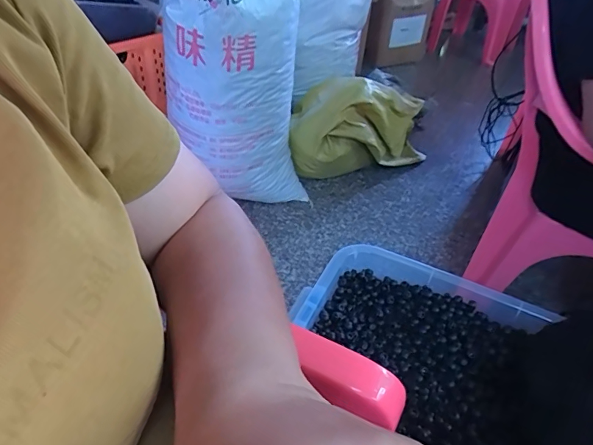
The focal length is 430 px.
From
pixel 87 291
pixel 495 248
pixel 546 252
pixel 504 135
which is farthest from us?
pixel 504 135

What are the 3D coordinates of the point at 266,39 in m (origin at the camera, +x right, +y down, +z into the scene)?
(-0.071, -0.435, 1.058)

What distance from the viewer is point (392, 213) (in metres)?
1.276

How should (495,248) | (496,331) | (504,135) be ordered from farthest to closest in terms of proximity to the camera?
(504,135) → (495,248) → (496,331)

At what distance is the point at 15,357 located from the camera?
0.413ft

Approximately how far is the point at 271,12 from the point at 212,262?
3.168ft

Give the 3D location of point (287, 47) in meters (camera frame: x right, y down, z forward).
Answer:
(-0.022, -0.441, 1.119)

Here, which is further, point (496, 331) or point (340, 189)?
point (340, 189)

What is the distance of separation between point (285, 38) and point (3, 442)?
1.107m

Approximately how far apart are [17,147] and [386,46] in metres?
2.401

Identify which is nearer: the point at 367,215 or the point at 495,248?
the point at 495,248

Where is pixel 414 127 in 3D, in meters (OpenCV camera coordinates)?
(0.444, -0.358, 1.643)

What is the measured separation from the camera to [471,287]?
0.696 meters

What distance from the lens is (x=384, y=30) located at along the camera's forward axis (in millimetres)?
2272

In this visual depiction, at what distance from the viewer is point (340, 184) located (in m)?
1.390

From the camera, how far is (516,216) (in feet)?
2.924

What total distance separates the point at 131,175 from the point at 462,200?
124.6 cm

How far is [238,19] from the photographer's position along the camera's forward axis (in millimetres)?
991

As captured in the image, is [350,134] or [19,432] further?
[350,134]

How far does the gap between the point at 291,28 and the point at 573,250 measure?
81.8 cm

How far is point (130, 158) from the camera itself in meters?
0.229

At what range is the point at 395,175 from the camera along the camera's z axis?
4.655 ft

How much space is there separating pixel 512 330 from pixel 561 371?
0.406ft
